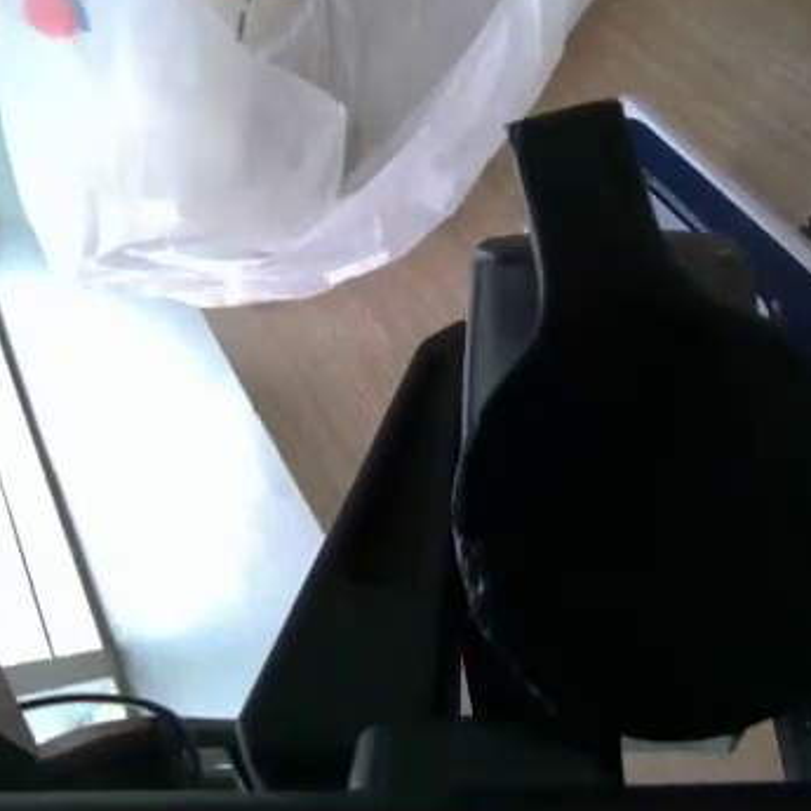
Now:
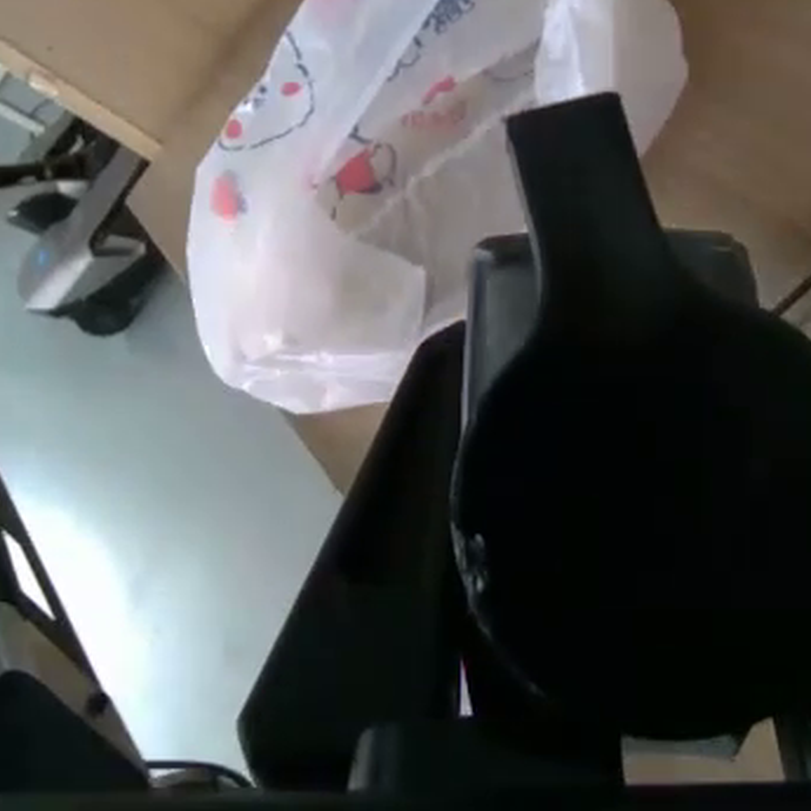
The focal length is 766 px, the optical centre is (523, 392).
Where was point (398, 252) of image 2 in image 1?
[317, 79]
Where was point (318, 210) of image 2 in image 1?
[214, 18]
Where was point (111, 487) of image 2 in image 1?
[163, 315]
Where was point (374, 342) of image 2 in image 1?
[285, 211]
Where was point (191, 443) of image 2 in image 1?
hidden
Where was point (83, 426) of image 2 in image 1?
hidden
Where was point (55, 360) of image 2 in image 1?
hidden
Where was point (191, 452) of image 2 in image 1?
hidden
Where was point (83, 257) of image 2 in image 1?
hidden
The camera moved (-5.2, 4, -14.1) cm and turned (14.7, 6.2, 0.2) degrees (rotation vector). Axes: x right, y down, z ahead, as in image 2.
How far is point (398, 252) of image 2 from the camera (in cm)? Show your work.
Same point in image 1: (317, 79)
Lens distortion: small
Corrected for the turn = (317, 79) rotated by (-14.7, -6.2, -0.2) degrees = (241, 285)
Parallax in x = 241 − 398 = -157 px
Pixels from centre = 241 − 523 = -282 px
Depth = (focal length × move right − pixels from centre × move ahead) / parallax = (766 × (-5.2) − (-282) × (-14.1)) / (-157) = (-3983.2 − 3976.2) / (-157) = -7959.4 / (-157) = 50.7 cm
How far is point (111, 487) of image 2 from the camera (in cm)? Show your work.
Same point in image 1: (163, 315)
Lens distortion: small
Corrected for the turn = (163, 315) rotated by (-14.7, -6.2, -0.2) degrees = (52, 516)
Parallax in x = 52 − 111 = -59 px
Pixels from centre = 52 − 523 = -471 px
Depth = (focal length × move right − pixels from centre × move ahead) / parallax = (766 × (-5.2) − (-471) × (-14.1)) / (-59) = (-3983.2 − 6641.1) / (-59) = -10624.3 / (-59) = 180.1 cm
